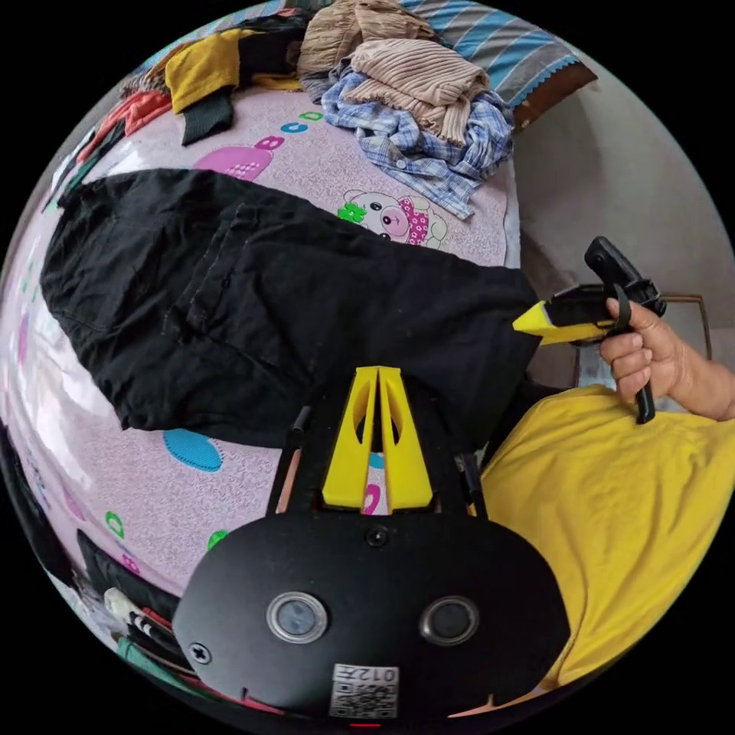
So how far away from us is the surface at [250, 485] in this picture? Answer in cm.

15.6 cm

Please determine how far apart the surface at [212, 229] and the surface at [507, 217] are. Answer in cm.

40.1 cm

How far is the surface at [318, 452] from me, looking through this camera? Answer in cm.

7.5 cm

Report the depth value at the surface at [212, 229]. Answer in cm.

13.7 cm

Check which of the surface at [323, 452] and the surface at [392, 530] is farther from the camera.

the surface at [323, 452]

the surface at [507, 217] vs the surface at [177, 382], which is further away

the surface at [507, 217]

Please determine how far apart the surface at [318, 452] and the surface at [177, 382] are. Answer in cm.

14.5 cm

Tell me the distance between the surface at [392, 530] and the surface at [323, 452]. Answer in cm.

3.8 cm

